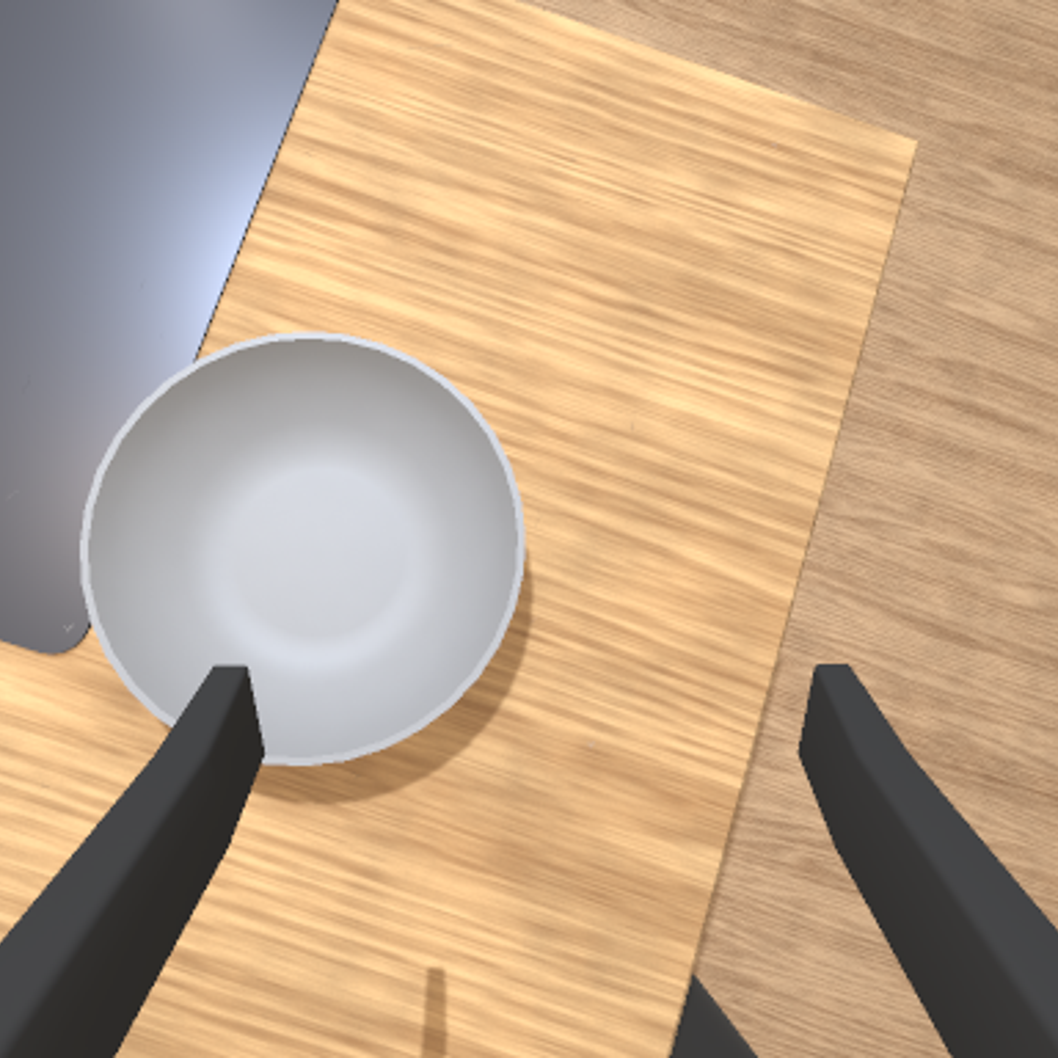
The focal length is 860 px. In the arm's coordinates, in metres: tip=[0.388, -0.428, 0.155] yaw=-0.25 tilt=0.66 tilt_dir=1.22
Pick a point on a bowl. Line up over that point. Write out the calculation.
Bowl: at (304, 541)
Where the gripper would land if lowered vertically: (487, 684)
Error right in the image: about -0.079 m
Error up in the image: about 0.059 m
Image right, in the arm's axes = (cos(yaw), sin(yaw)) = (cos(-0.25), sin(-0.25)) = (0.969, -0.247)
Image up, in the arm's axes = (-sin(yaw), cos(yaw)) = (0.247, 0.969)
Move = error right * image right + error up * image up = -0.079 * (0.969, -0.247) + 0.059 * (0.247, 0.969) = (-0.062, 0.077) m
New position = tip + move = (0.388, -0.428) + (-0.062, 0.077) = (0.326, -0.351) m
Length of the move = sqrt((-0.062)^2 + 0.077^2) = 0.099 m
Lined up to begin with (within 0.02 m)? 0.099 >= 0.02, so no
